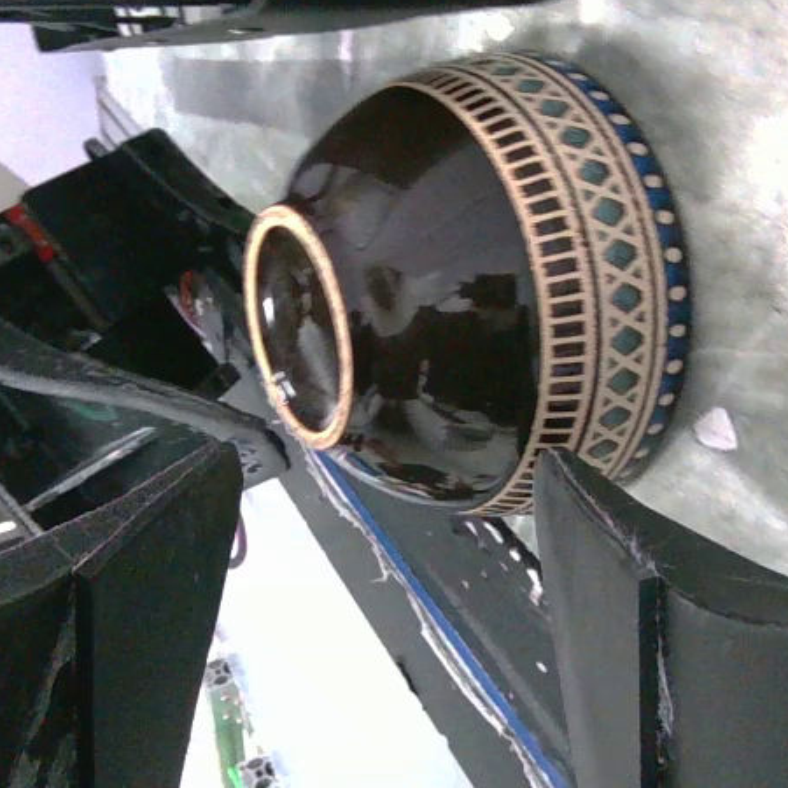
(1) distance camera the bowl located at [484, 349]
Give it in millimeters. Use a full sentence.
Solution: The bowl located at [484, 349] sits 135 millimeters from the camera.
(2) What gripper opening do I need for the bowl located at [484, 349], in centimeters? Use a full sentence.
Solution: In reality, the bowl located at [484, 349] is 9.7 centimeters wide.
